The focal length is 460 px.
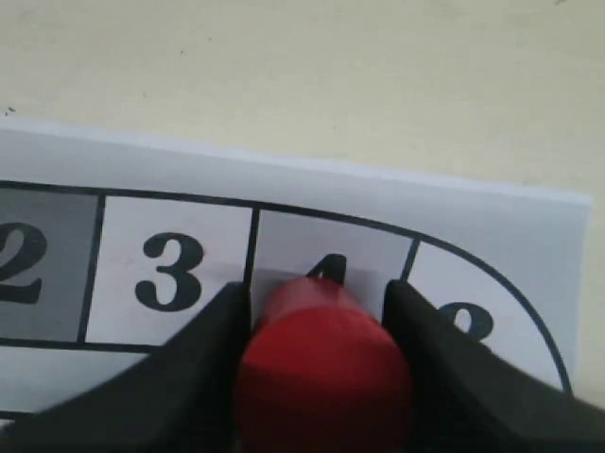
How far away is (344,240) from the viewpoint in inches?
5.59

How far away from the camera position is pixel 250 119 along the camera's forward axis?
0.473ft

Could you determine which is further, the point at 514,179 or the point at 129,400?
the point at 514,179

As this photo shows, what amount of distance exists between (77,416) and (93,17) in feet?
0.405

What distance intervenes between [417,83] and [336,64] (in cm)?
2.6

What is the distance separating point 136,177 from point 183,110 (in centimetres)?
2.5

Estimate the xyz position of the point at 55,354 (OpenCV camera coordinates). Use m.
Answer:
(-0.072, 0.043, 0.138)

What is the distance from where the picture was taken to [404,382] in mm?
86

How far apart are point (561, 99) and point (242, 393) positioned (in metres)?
0.132

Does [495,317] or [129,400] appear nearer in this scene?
[129,400]

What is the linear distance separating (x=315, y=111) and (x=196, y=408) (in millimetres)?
95

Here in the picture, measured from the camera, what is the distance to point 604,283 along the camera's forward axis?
0.146 metres

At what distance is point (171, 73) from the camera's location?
0.144m

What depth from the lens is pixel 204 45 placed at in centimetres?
14.5

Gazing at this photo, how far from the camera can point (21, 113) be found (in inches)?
5.56

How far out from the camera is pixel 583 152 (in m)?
0.148

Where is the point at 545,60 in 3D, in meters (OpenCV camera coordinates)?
(0.078, -0.047, 0.150)

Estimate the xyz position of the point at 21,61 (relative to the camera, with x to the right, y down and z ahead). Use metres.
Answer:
(-0.085, -0.044, 0.142)

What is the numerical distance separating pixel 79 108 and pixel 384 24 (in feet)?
0.320

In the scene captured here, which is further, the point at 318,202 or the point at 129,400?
the point at 318,202

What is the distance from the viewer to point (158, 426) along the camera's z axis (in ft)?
0.200
